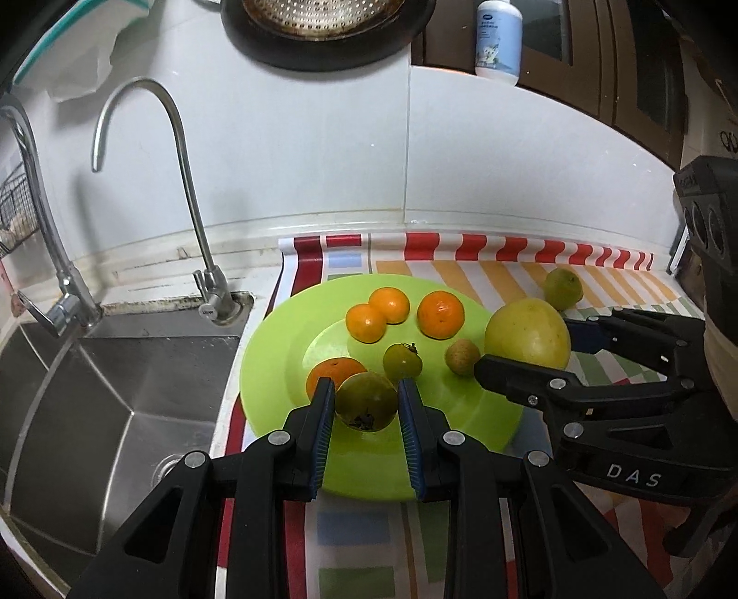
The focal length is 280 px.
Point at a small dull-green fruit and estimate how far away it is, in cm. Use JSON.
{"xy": [462, 354], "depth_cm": 20.2}
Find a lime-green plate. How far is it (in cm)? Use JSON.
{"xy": [306, 331], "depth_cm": 24.2}
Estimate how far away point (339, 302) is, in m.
0.271
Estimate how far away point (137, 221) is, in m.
0.300
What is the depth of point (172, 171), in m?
0.267
